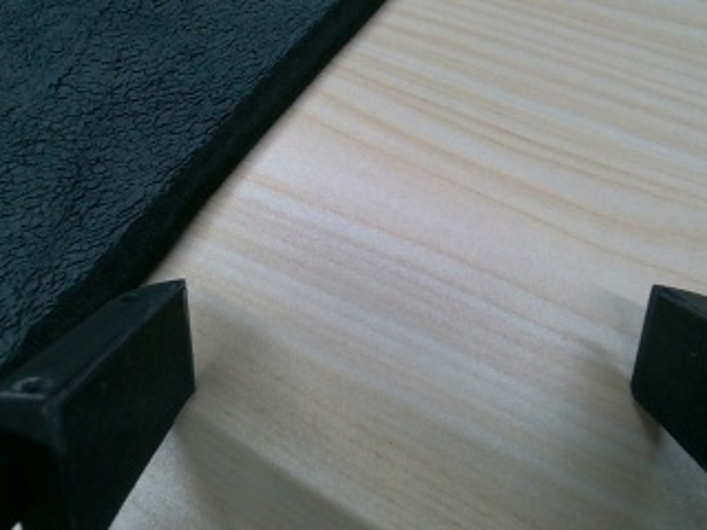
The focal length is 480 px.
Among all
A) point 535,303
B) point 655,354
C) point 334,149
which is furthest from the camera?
point 334,149

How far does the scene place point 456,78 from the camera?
0.139 m

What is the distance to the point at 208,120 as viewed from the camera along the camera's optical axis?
129 mm

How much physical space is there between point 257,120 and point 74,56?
2.39 inches

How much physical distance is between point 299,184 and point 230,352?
0.150 ft

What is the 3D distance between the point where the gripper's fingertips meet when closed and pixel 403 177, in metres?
0.031

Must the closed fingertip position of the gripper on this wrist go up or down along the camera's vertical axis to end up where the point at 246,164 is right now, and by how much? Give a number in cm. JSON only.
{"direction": "up", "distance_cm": 3.3}

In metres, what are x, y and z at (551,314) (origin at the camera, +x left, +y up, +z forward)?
(-0.044, -0.011, 0.105)

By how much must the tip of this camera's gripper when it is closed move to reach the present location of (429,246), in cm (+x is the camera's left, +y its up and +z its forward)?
(-0.7, 1.1, 0.1)

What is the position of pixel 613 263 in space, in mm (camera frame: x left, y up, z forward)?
(-61, 0, 110)

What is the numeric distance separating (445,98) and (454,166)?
0.97 inches

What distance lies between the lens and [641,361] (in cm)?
8.5

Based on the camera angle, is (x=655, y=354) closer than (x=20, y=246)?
Yes

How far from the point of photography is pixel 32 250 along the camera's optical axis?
0.369 feet

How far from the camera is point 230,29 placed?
0.146 m

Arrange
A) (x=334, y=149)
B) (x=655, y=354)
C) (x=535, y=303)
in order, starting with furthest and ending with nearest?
(x=334, y=149) > (x=535, y=303) > (x=655, y=354)

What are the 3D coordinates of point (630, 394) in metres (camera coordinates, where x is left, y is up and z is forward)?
(-0.057, -0.026, 0.096)

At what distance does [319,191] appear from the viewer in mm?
121

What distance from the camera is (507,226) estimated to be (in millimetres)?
115

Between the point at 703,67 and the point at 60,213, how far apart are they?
0.183 metres

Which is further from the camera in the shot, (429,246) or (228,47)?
(228,47)

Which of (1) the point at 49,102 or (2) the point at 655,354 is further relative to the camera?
(1) the point at 49,102

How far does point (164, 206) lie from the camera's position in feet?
0.388

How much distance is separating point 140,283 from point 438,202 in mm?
74

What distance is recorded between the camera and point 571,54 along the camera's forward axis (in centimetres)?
14.4

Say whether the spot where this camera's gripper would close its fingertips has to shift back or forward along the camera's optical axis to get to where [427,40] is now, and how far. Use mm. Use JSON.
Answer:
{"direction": "forward", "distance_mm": 35}
